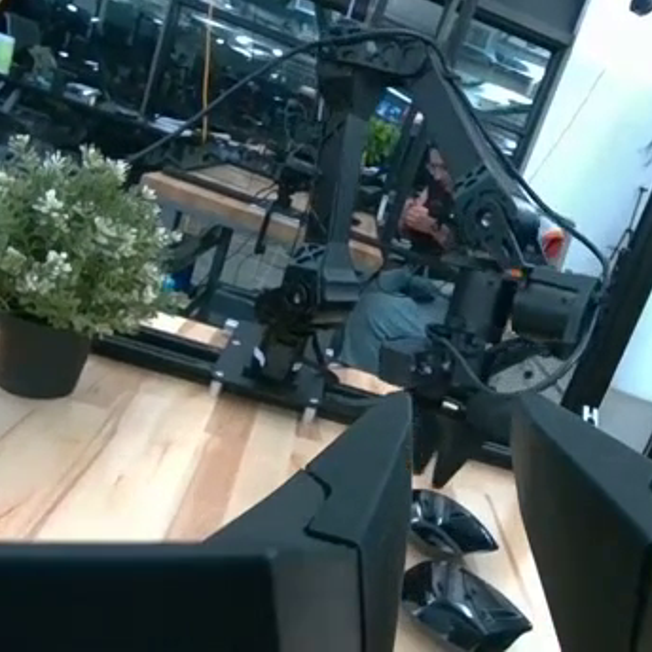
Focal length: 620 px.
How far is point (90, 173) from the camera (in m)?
0.50
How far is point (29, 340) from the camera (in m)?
0.51
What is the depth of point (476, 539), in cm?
53.4
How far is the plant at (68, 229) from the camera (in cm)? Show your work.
True span ~ 14.2 cm
Opposite edges: (26, 315), (105, 157)
Span in the image = sqrt((105 - 26)**2 + (315 - 157)**2) = 177 px
Depth = focal length * true span / span in the image = 620 * 14.2 / 177 = 49.7 cm
